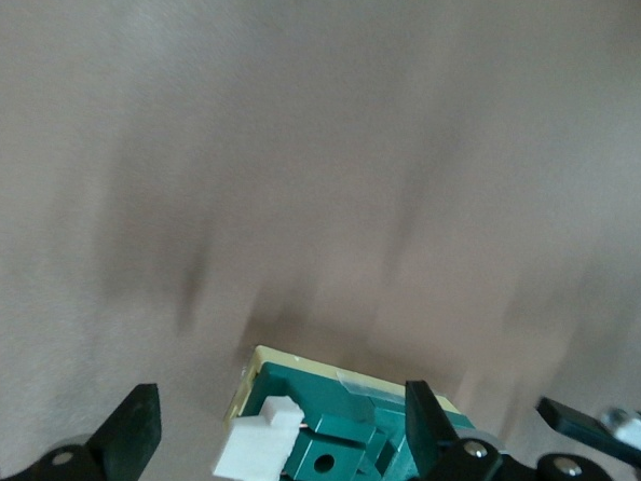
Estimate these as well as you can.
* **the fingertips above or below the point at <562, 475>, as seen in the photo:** Above.
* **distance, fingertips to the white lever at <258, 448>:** 2 cm.
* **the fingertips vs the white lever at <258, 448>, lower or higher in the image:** Higher.
